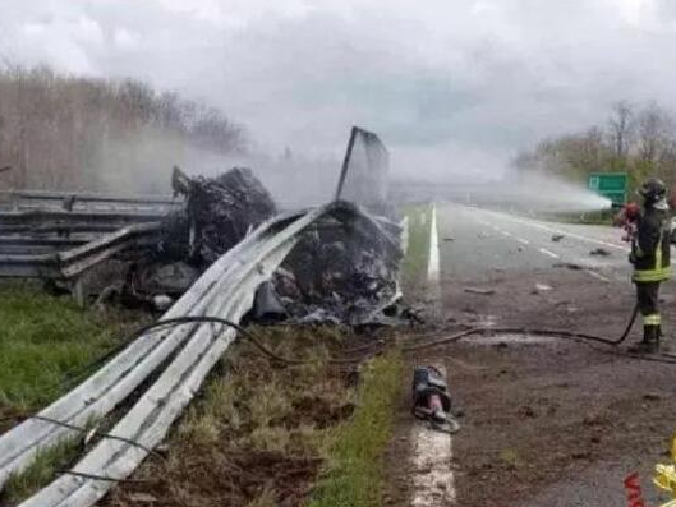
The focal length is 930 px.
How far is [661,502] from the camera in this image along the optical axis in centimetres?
397

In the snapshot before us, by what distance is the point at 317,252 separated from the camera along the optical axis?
972 centimetres

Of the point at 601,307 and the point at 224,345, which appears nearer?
the point at 224,345

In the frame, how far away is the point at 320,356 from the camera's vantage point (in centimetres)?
706

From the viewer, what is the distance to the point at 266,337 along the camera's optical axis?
763cm

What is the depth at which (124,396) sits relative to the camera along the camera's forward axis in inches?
190

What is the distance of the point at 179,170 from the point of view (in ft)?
32.4

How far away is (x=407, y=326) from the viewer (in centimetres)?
885

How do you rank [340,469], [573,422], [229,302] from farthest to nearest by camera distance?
1. [229,302]
2. [573,422]
3. [340,469]

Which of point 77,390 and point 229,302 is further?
point 229,302

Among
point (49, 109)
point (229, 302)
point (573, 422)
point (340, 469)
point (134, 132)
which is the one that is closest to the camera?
point (340, 469)

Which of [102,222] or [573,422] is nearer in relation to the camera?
[573,422]

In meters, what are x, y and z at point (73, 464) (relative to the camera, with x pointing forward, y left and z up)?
(4.00, 1.14, -0.91)

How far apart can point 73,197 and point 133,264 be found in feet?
13.3

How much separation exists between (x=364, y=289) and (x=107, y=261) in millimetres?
2514

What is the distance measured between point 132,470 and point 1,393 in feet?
4.77

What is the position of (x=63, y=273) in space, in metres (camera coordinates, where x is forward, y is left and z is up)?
(7.85, 2.32, -0.17)

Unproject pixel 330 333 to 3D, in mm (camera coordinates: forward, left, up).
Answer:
(7973, 66, -690)

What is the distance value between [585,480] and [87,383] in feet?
8.05

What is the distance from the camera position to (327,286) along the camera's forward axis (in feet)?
30.6

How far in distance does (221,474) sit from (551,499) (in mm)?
1480

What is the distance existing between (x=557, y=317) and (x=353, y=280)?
233cm

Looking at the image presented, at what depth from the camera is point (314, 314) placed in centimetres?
842
